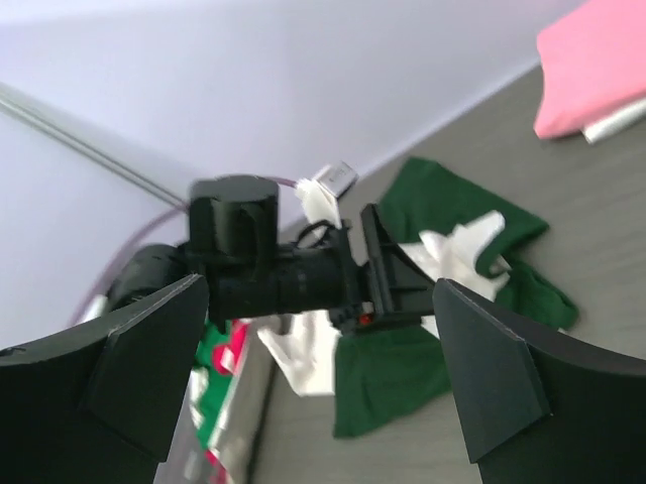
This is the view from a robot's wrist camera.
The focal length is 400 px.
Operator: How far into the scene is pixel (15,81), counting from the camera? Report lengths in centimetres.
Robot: 85.5 centimetres
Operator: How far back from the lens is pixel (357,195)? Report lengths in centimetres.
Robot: 93.5 centimetres
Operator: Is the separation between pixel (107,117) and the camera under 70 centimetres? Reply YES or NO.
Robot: NO
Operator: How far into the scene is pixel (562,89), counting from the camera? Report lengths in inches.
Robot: 21.5 inches
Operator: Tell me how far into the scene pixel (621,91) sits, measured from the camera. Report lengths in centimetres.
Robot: 46.8 centimetres
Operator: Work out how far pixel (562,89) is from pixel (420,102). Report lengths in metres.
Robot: 0.273 metres
